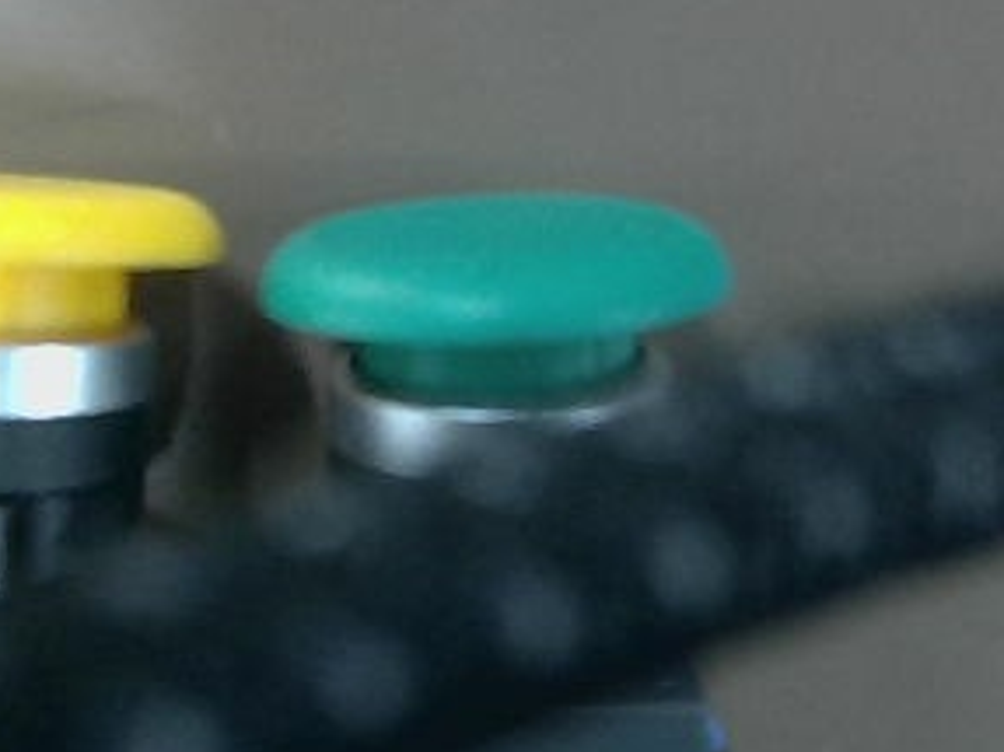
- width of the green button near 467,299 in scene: 1.8 cm
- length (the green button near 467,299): 3.8 cm
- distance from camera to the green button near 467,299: 12.9 cm
